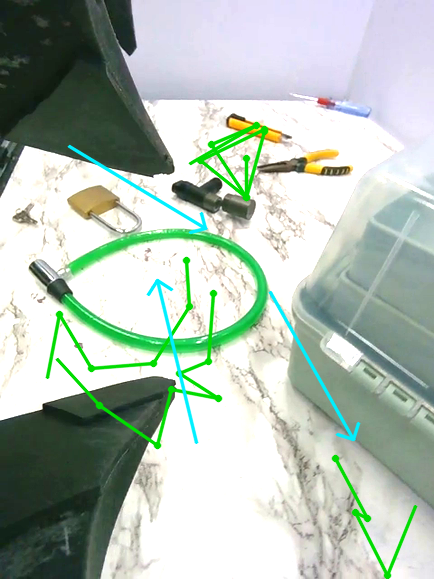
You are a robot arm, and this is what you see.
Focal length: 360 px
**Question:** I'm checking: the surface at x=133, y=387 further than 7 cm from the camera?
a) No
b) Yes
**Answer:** b

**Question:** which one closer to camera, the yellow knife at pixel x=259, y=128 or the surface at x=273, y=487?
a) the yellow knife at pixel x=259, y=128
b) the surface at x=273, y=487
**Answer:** b

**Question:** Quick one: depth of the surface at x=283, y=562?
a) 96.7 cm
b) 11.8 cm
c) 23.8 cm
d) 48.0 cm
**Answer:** c

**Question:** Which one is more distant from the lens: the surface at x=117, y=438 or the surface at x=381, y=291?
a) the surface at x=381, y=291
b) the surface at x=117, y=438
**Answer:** a

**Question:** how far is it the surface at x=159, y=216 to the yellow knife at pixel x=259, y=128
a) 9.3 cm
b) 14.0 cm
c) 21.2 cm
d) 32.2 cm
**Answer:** d

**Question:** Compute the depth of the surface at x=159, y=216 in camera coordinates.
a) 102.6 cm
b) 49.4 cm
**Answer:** b

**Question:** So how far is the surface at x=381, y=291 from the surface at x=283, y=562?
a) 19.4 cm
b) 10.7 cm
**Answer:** a

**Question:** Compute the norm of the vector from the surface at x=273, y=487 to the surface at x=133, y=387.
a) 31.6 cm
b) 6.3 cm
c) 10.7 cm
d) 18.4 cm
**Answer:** d

